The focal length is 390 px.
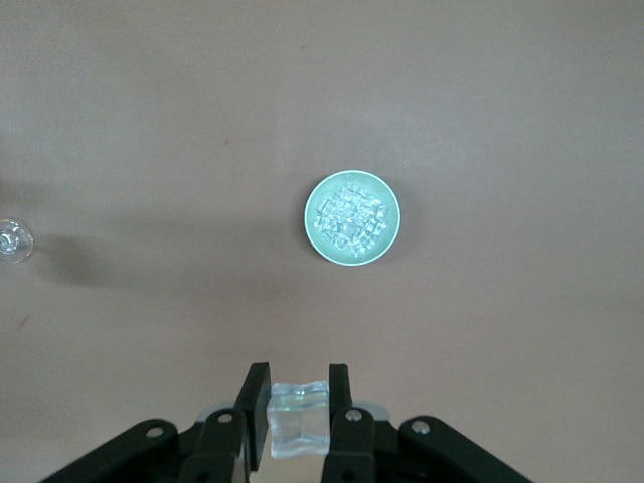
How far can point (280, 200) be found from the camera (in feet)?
1.974

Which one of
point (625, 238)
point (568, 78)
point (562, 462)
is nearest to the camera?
point (568, 78)

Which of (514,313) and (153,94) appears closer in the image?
(153,94)

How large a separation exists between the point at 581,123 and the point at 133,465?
68.6cm

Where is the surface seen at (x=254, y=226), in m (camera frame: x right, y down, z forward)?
(-0.110, -0.025, 0.609)

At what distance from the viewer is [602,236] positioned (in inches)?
23.77

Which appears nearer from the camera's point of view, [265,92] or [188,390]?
[265,92]

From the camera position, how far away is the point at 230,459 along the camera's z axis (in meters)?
0.091

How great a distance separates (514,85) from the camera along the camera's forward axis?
22.36 inches

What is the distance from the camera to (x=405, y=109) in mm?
576

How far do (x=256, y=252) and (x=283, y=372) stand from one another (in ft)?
0.687

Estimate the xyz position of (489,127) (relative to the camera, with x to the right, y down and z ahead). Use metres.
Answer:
(0.247, -0.173, 0.579)

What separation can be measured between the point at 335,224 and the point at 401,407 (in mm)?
335

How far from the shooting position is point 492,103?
57.3 cm

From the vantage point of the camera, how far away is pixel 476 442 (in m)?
0.669

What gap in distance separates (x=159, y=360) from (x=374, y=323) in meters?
0.365

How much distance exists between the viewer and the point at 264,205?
0.603m

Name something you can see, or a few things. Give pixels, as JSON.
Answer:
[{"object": "clear ice chunk", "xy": [299, 421]}]
